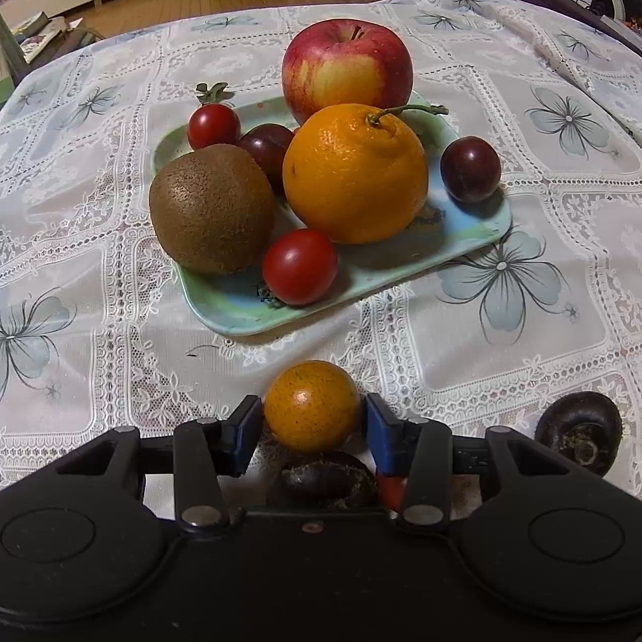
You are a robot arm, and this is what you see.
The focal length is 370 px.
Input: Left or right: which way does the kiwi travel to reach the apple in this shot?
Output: Right
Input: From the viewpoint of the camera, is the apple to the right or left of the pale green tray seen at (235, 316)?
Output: Right
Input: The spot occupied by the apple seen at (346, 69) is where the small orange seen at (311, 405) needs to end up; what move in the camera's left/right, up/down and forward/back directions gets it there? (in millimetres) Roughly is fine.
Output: 17 millimeters right, then 157 millimeters up, then 27 millimeters forward
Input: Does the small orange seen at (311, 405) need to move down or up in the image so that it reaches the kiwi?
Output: Up
